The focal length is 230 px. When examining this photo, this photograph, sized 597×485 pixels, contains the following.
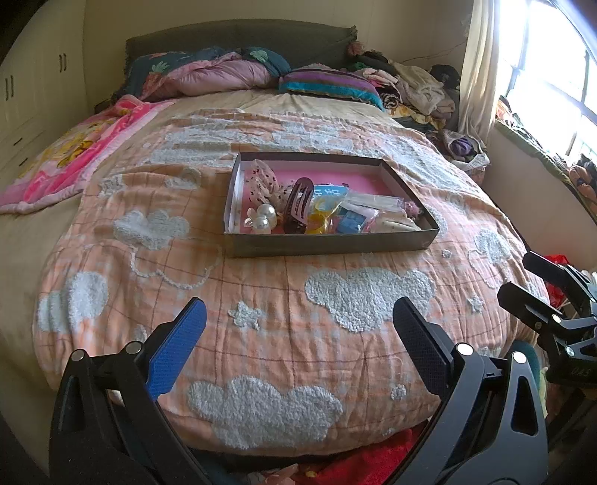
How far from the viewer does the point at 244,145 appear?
1.574 feet

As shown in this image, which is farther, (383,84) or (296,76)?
(383,84)

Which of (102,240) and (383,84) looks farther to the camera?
(383,84)

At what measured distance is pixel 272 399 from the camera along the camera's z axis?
17.6cm

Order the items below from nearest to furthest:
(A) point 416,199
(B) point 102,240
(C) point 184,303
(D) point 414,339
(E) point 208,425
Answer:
(D) point 414,339, (E) point 208,425, (C) point 184,303, (B) point 102,240, (A) point 416,199

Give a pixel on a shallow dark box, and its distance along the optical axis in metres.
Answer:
(328,244), 0.275 metres

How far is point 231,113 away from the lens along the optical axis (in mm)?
656

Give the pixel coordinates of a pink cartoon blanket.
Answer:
(71, 157)

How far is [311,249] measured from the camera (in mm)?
277

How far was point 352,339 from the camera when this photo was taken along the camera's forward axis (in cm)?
22.0

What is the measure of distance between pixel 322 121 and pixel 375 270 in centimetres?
61.4

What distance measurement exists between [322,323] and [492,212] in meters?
0.53

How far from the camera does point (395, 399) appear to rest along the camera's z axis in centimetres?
18.6

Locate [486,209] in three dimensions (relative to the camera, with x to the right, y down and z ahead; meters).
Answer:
(0.469, -0.070, 0.427)

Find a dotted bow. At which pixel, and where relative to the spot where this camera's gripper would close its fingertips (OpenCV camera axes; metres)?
(263,177), offset (-0.052, -0.125, 0.207)

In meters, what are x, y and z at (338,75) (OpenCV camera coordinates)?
(0.230, -0.921, 1.059)

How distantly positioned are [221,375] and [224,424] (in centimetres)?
5.3

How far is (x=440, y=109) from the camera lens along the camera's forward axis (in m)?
1.37

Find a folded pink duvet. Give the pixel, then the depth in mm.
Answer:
(220, 75), 1003 mm

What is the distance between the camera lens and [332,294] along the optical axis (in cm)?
25.6

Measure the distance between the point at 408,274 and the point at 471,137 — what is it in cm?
174.6
